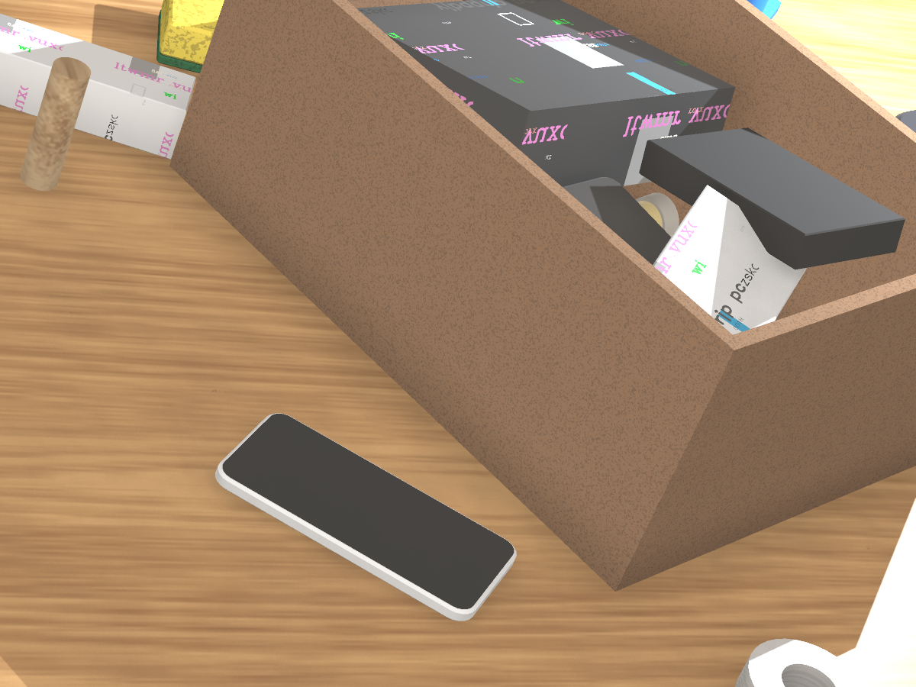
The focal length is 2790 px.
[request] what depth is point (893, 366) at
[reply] 1.57 m.
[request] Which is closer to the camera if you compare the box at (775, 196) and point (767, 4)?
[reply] The box at (775, 196).
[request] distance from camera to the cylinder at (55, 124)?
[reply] 1.60 m.
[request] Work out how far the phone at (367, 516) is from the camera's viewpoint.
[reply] 1.47 m.
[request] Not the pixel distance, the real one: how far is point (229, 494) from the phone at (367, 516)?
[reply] 0.07 m.
